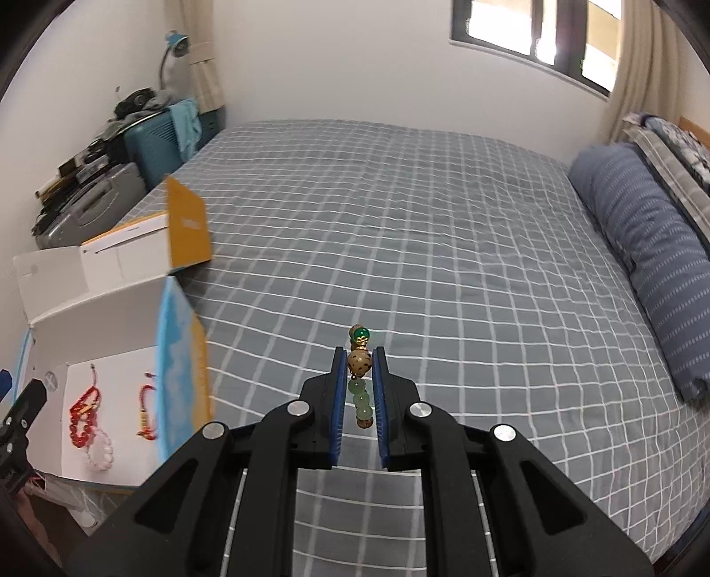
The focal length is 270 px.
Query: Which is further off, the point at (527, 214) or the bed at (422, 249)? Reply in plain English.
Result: Of the point at (527, 214) and the bed at (422, 249), the camera is farther from the point at (527, 214).
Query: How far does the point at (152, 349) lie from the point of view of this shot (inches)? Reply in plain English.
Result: The range from the camera to the point at (152, 349) is 12 inches.
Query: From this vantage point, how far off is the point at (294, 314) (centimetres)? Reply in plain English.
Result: The camera sees the point at (294, 314) at a depth of 37 centimetres.
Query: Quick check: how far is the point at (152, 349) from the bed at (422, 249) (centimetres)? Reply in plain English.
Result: From the point at (152, 349) to the bed at (422, 249) it is 49 centimetres.
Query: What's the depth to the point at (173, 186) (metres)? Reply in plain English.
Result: Along the camera's viewing axis, the point at (173, 186) is 0.27 metres out.
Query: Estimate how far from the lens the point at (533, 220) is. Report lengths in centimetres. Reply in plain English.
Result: The depth of the point at (533, 220) is 60 centimetres.
